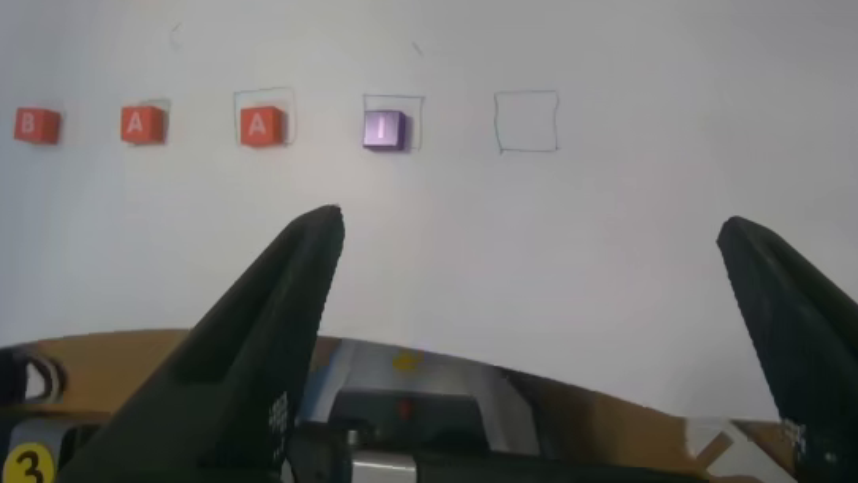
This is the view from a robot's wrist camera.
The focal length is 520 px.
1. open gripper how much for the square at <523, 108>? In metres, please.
0.047 m
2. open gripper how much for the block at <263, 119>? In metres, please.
0.034 m
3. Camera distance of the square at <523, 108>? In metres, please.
0.404 m
